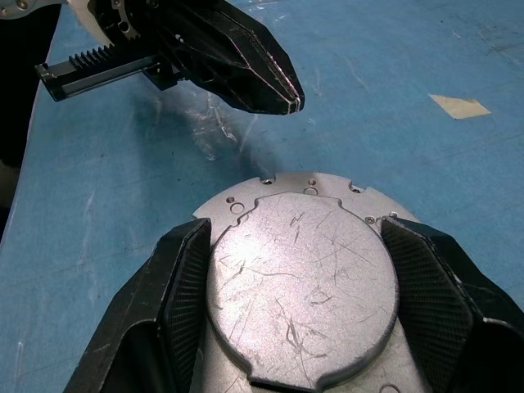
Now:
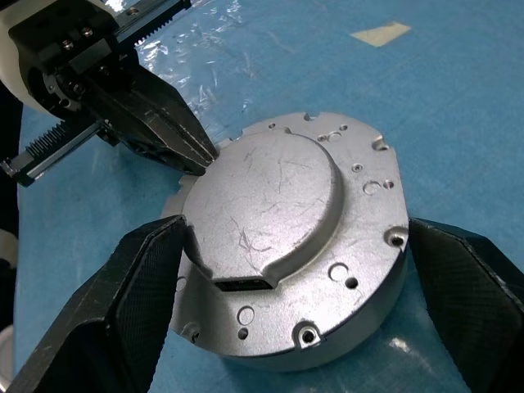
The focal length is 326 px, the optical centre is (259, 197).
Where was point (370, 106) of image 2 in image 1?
[437, 176]
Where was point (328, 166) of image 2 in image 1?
moved
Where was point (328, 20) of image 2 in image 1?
[409, 71]
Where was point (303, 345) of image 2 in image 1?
out of view
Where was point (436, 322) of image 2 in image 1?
on the gripper
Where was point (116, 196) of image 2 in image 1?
[147, 168]
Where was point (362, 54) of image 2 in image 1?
[437, 120]
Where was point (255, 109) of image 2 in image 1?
[317, 132]
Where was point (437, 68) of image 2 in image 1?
[510, 164]
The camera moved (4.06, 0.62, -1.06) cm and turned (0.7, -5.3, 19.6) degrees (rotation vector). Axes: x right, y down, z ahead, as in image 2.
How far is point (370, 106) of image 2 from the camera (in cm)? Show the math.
In image 1: (437, 176)
Lens distortion: small
Without the rotation = (437, 176) rotated by (-0.7, 5.3, -19.6) degrees = (459, 112)
Shift in x = 459 - 370 = 89 px
Pixels from centre = 459 - 259 = 200 px
Depth = (focal length · move right - pixels from centre · move ahead) / shift = (326 · 4.06 - 200 · (-1.06)) / 89 = (1323.56 - (-212)) / 89 = 1535.56 / 89 = 17.3 cm
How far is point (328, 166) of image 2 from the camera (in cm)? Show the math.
In image 1: it moved, so can't triangulate
Depth by eye ≈ 9.6 cm
